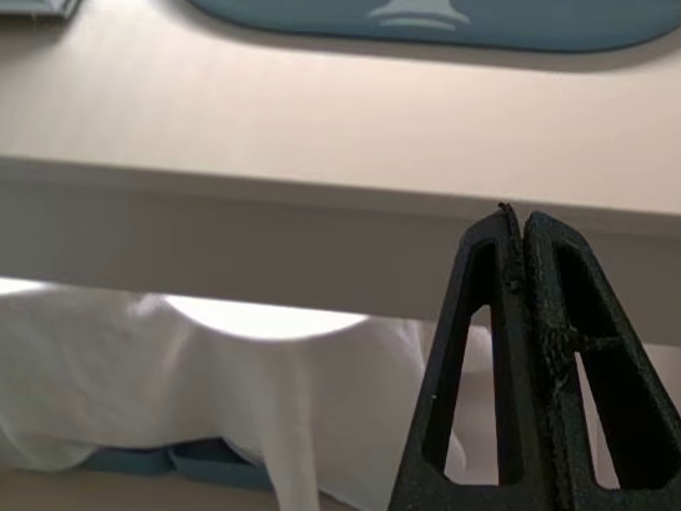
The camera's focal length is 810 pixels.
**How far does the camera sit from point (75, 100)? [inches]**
Around 17.4in

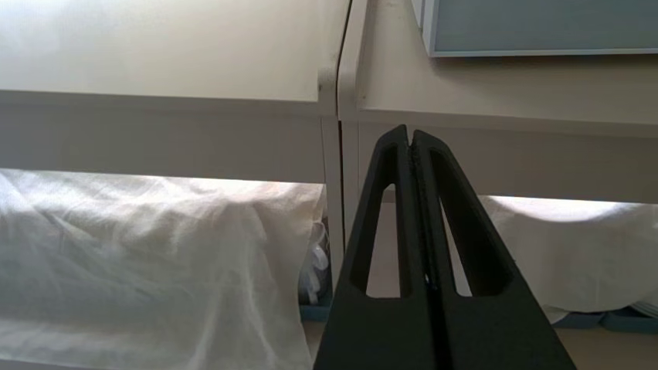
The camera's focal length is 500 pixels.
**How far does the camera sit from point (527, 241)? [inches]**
Around 26.7in

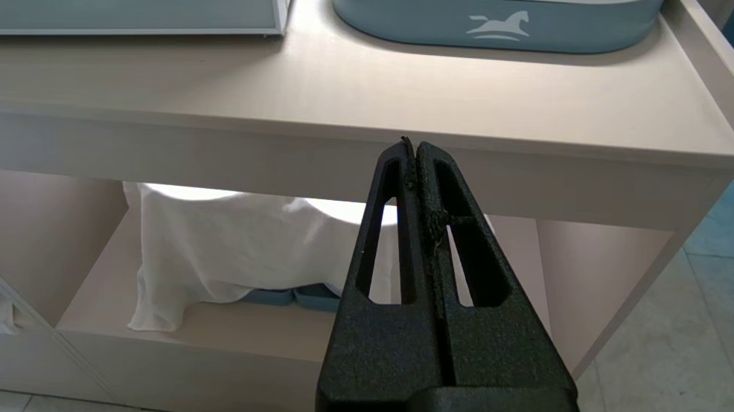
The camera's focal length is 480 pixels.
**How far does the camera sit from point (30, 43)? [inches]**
Around 18.0in

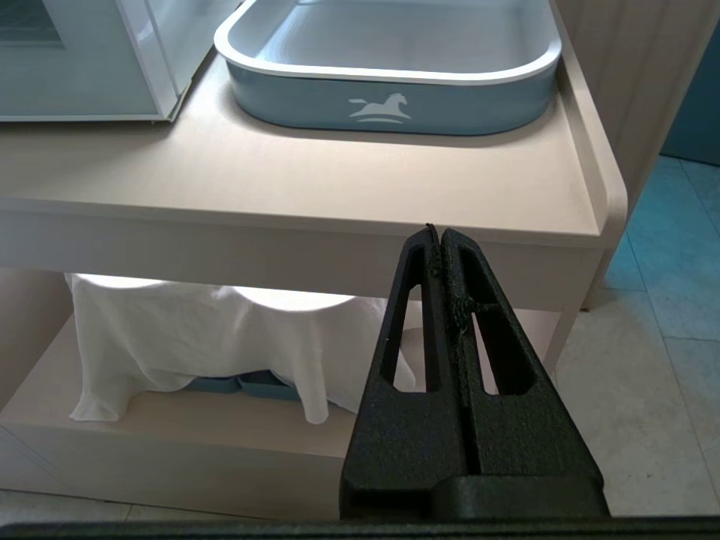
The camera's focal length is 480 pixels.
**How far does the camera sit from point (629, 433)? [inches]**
Around 45.0in

